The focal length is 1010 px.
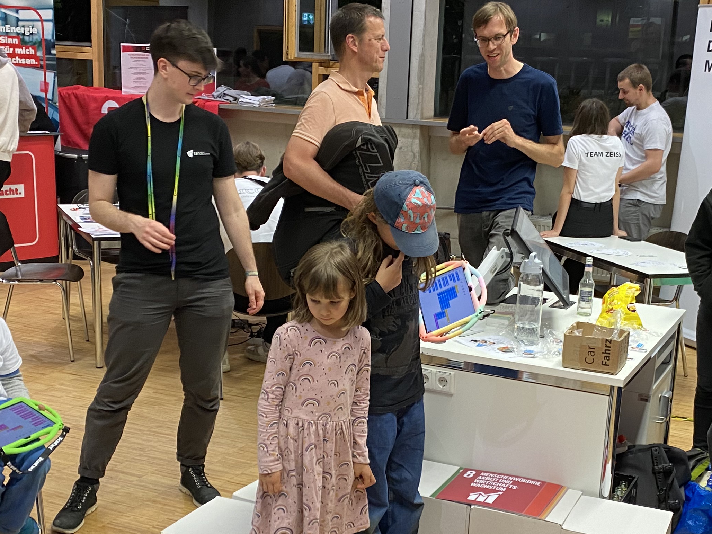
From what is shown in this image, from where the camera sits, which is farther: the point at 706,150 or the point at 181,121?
the point at 706,150

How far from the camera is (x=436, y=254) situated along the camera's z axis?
3317 mm

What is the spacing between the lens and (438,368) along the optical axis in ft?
11.3

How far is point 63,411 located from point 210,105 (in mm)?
4301

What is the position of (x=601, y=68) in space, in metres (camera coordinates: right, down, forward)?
(1.90, -1.53, 7.86)

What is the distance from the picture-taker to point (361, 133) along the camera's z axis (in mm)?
3356

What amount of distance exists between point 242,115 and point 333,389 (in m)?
6.39

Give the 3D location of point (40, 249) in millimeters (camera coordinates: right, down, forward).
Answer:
(-2404, -124, 7886)

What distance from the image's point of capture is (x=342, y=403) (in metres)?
2.80

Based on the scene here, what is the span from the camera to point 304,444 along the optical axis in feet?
9.07

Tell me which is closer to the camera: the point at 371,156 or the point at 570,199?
the point at 371,156

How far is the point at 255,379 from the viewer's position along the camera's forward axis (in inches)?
218

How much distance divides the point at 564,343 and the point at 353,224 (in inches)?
35.7

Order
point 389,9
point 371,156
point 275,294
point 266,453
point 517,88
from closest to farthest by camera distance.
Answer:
point 266,453, point 371,156, point 517,88, point 275,294, point 389,9

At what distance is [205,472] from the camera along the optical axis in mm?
4134

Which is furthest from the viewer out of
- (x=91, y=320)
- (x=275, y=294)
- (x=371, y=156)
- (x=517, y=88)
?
(x=91, y=320)

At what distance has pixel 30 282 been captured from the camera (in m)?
5.52

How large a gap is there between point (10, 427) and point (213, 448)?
1.49m

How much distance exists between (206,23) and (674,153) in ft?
16.3

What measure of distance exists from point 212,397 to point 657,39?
5.19 m

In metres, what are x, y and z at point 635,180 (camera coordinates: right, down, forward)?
(1.79, -0.55, 6.42)

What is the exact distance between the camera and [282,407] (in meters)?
2.81

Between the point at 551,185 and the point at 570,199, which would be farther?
the point at 551,185
